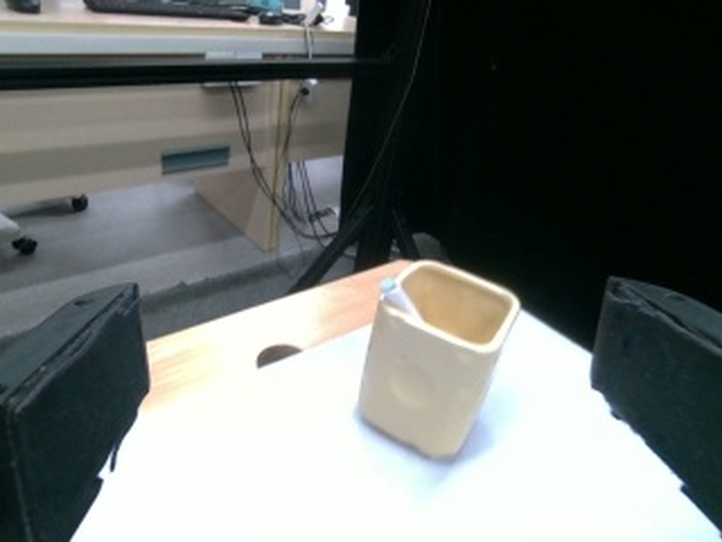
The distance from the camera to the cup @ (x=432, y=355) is 30.3cm.
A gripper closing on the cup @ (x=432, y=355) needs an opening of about 8.0cm.
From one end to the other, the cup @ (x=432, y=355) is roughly 12.9cm.
